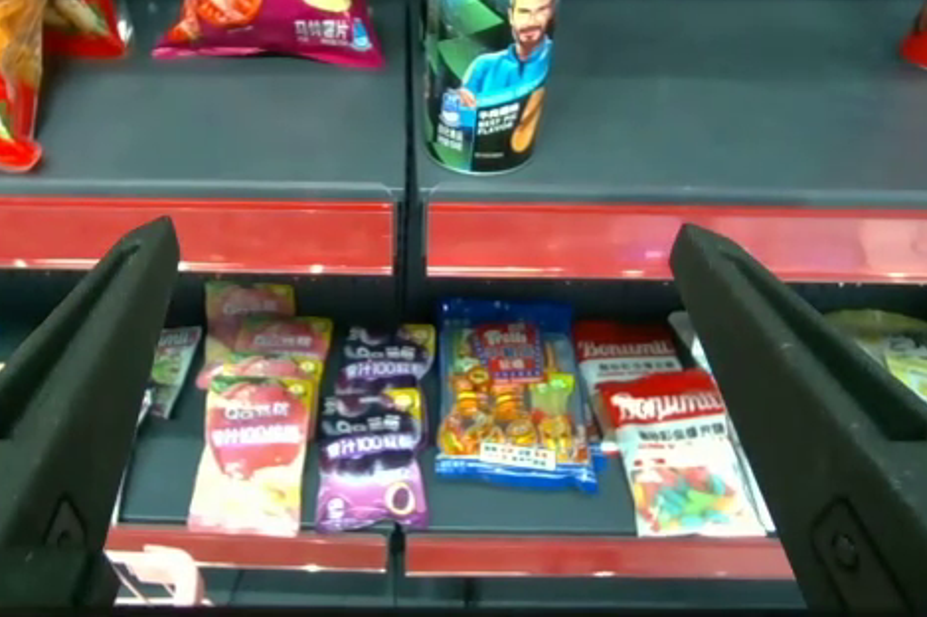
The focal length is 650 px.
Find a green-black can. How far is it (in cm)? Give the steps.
Position in the image: (491, 34)
Edge pixels: (425, 39), (552, 39)
Span in pixels = 552 - 425 = 127 px
True span ~ 6.4 cm
Distance = focal length * true span / span in pixels = 650 * 6.4 / 127 = 32.8 cm
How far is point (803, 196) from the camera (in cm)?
34.5
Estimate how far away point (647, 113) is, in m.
0.42
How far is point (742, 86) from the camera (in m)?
0.45
